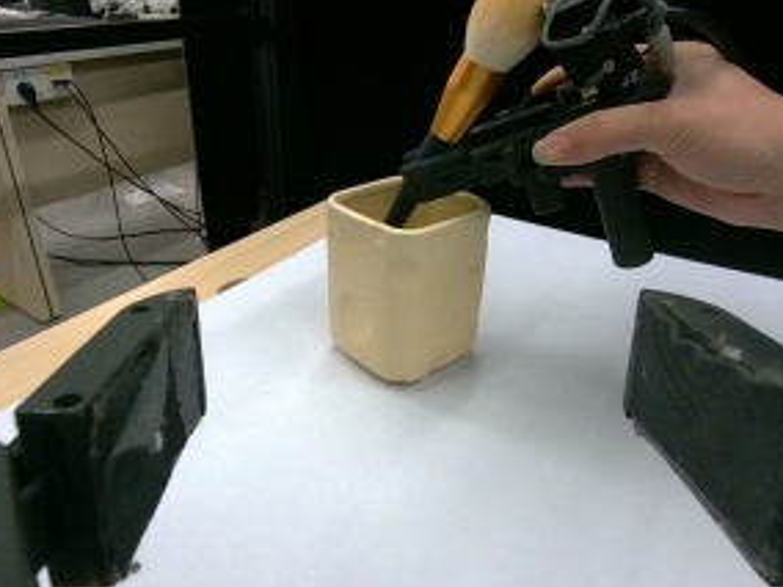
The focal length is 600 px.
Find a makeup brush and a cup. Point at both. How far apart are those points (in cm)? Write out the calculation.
Makeup brush: at (505, 20), depth ≈ 31.6 cm
Cup: at (403, 271), depth ≈ 33.8 cm
Offset in the image plane ≈ 14.2 cm
Depth offset = 33.8 - 31.6 = 2.2 cm
Straight-line distance = √(offset in the image plane² + depth offset²) = √(14.2² + 2.2²) = 14.4 cm
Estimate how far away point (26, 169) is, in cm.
148.3
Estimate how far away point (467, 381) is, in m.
0.392
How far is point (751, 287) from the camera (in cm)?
50.8
